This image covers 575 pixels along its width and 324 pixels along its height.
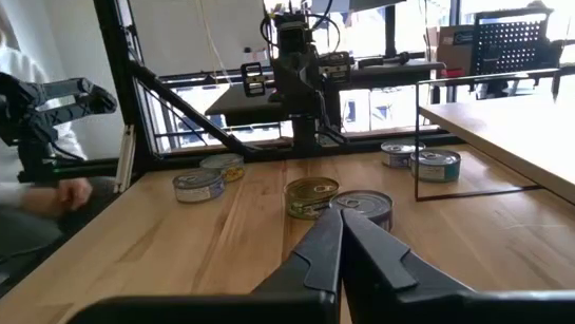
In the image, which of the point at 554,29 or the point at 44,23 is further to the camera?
the point at 44,23

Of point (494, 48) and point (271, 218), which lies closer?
point (271, 218)

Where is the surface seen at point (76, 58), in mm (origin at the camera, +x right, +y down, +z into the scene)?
(-1429, -702, 2435)

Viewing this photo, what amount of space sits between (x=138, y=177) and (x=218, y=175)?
0.771 ft

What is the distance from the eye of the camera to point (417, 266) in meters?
0.07

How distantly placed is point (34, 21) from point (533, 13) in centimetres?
298.5

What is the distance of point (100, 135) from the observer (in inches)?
110.58

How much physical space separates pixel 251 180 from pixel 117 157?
1.069ft

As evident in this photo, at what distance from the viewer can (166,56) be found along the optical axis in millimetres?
2260

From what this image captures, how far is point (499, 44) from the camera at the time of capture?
2.01 metres

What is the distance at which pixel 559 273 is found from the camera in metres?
0.33

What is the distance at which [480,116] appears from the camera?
392mm

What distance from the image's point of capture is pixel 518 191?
509 millimetres

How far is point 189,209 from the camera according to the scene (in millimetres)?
575

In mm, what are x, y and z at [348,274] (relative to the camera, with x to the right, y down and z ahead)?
(16, 30, 89)

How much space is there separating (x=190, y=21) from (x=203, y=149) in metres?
1.69

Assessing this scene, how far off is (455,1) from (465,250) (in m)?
3.04

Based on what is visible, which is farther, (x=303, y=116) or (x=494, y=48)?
(x=494, y=48)

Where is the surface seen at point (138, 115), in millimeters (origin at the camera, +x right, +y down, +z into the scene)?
(-306, -96, 734)

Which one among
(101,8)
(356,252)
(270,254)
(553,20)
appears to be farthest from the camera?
(553,20)

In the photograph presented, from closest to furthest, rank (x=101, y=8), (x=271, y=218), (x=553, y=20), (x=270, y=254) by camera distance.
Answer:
(x=270, y=254) → (x=271, y=218) → (x=101, y=8) → (x=553, y=20)

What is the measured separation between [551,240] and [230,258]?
0.39 meters

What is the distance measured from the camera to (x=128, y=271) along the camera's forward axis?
42.6cm
